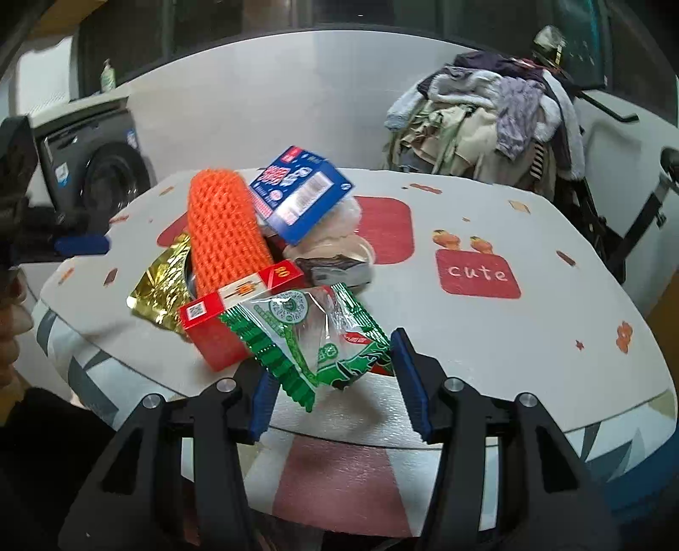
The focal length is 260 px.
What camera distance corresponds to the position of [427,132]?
0.726 m

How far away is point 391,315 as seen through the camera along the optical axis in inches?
8.55

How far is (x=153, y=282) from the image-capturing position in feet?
0.742

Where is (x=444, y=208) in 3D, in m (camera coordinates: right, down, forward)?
(0.164, -0.099, 0.378)

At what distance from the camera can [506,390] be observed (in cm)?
15.1

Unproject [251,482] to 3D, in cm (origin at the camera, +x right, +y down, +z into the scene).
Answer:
(-5.5, 13.2, 11.7)

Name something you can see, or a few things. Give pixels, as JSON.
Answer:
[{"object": "green-and-clear wrapper", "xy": [311, 335]}]

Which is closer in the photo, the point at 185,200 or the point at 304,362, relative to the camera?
the point at 304,362

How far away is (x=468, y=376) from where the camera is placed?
16.6cm

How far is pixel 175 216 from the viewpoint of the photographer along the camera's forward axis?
0.399m

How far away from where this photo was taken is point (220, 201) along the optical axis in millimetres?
191

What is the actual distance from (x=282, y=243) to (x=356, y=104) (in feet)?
3.445

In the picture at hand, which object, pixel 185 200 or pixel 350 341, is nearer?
pixel 350 341

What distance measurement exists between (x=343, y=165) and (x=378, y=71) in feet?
1.632

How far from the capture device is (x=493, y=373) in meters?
0.164

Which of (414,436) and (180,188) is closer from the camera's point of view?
(414,436)

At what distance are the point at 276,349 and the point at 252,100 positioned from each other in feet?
4.005

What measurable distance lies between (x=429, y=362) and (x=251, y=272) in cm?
14.5
